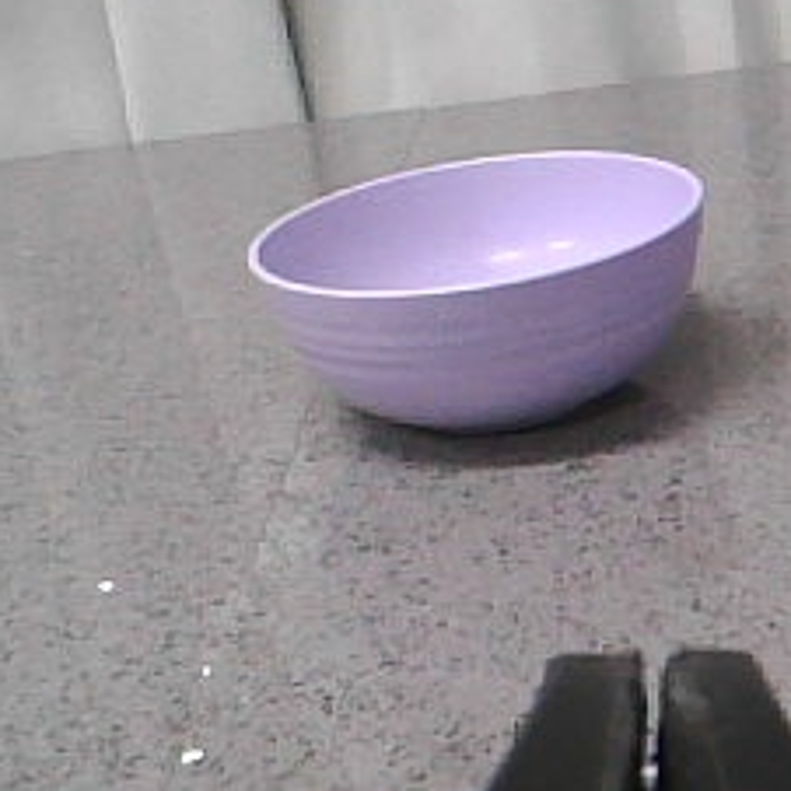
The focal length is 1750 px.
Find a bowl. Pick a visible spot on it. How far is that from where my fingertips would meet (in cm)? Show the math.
Where the fingertips would meet: at (660, 788), depth ≈ 12.0 cm
Bowl: at (484, 295), depth ≈ 45.2 cm
Forward = object depth − fingertip depth = 45.2 − 12.0 = 33.2 cm
Right of the fingertips ≈ -4.5 cm
Down from the fingertips ≈ -4.5 cm
Total distance = √(forward² + right² + down²) = √(33.2² + (-4.5)² + (-4.5)²) = 33.8 cm
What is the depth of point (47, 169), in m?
0.912
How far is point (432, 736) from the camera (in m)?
0.365
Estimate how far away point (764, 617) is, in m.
0.392
